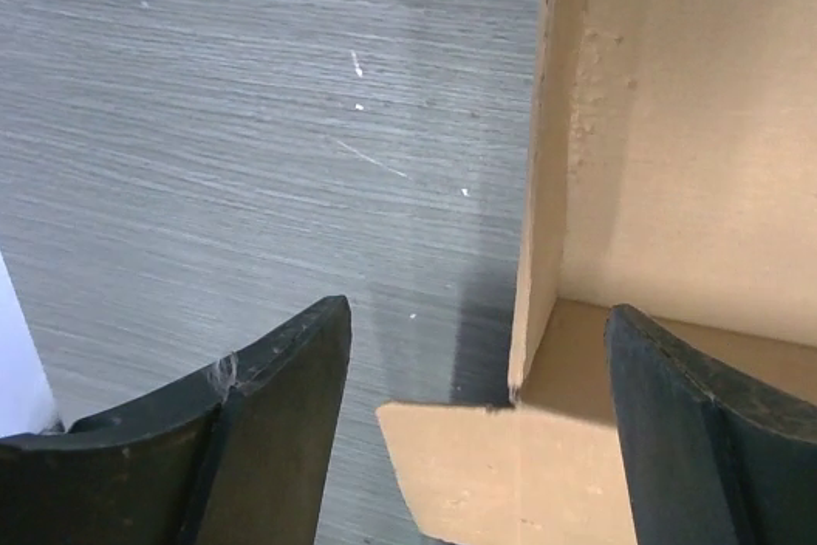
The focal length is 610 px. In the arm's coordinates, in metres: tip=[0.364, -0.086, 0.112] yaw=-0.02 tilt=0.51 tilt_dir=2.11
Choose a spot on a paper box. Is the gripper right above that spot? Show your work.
Paper box: pixel (752, 160)
Where the gripper would land: (518, 222)
Offset right in the image: about 0.073 m
Offset up in the image: about 0.013 m
Image right, in the arm's axes = (cos(yaw), sin(yaw)) = (cos(-0.02), sin(-0.02)) = (1.000, -0.020)
Image up, in the arm's axes = (-sin(yaw), cos(yaw)) = (0.020, 1.000)
Move = offset right * image right + offset up * image up = 0.073 * (1.000, -0.020) + 0.013 * (0.020, 1.000) = (0.073, 0.012) m
Goal = tip + move = (0.364, -0.086) + (0.073, 0.012) = (0.437, -0.074) m
Length of the move = sqrt(0.073^2 + 0.012^2) = 0.074 m
Lined up (within 0.02 m)? 0.074 >= 0.02, so no
